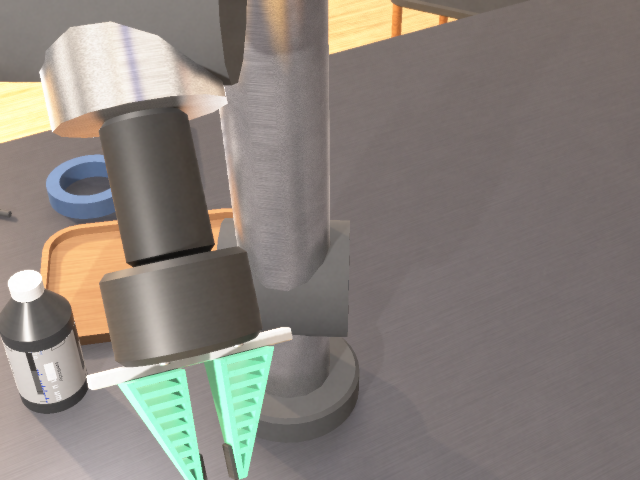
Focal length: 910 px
Depth estimate for the surface at column 595, row 349, please.
964 millimetres

Quick one: the bottle at pixel column 42, row 345 or the surface at column 143, row 129, which is farther out from the camera?
The bottle at pixel column 42, row 345

Let me know the depth of the surface at column 211, row 124.
1317 millimetres

Need the closer of the surface at column 117, row 266 and the surface at column 97, row 50 to the camera.
The surface at column 97, row 50

How far into the scene is the surface at column 55, row 187, counting from the camera?
1157 millimetres

The bottle at pixel column 42, row 345 is how far from the surface at column 84, row 211?
326 millimetres

How much distance lies between the surface at column 143, row 129 and the surface at column 117, row 266, point to point?
693 millimetres

